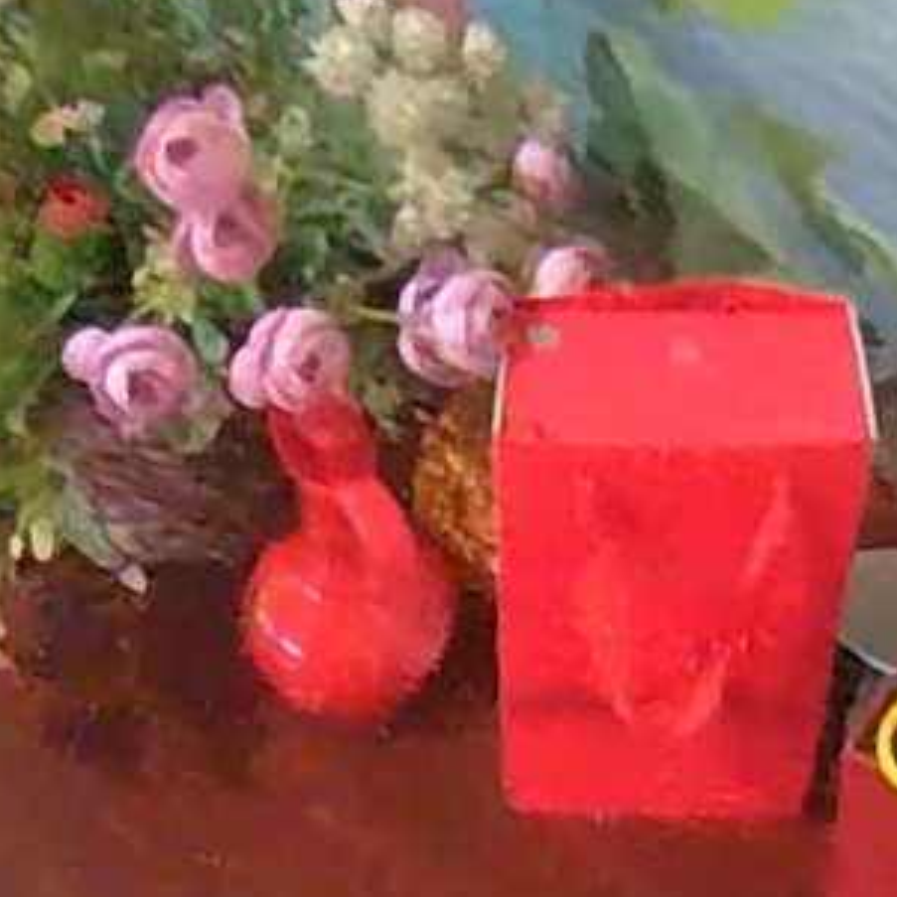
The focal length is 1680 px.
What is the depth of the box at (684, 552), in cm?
78.1
